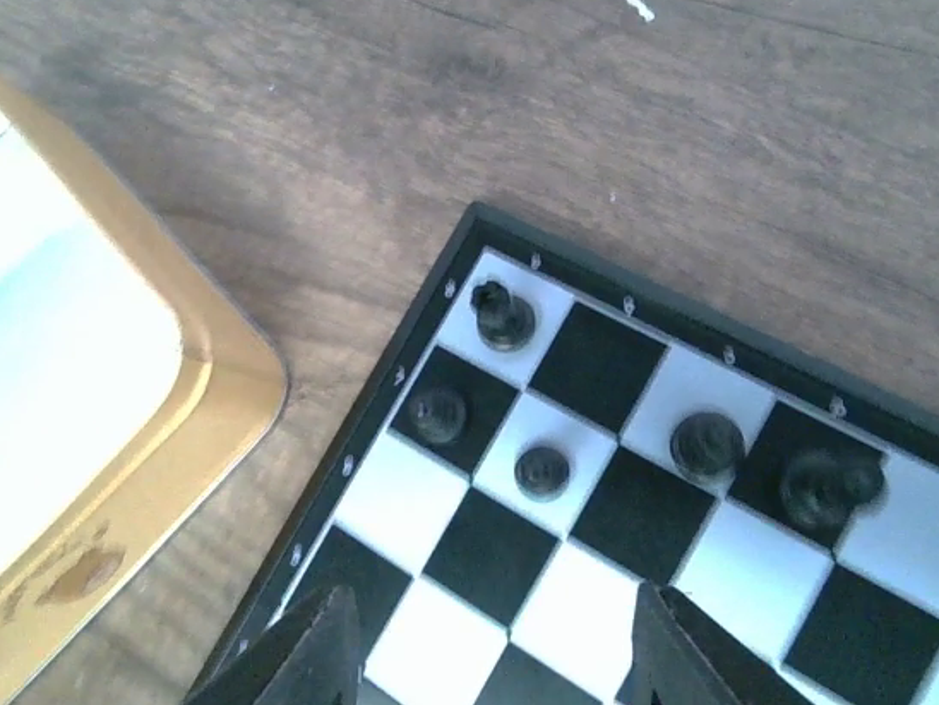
| sideways and up-down TCP shift to the black pawn at (504, 316) | right by 0.3 cm; up by 1.2 cm |
| measured fingertip distance to the chessboard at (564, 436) | 10.4 cm |
| the small pawn at (439, 410) forward separation from fingertips along the approach axis | 10.6 cm |
| lateral correction for the small pawn at (439, 410) | left |
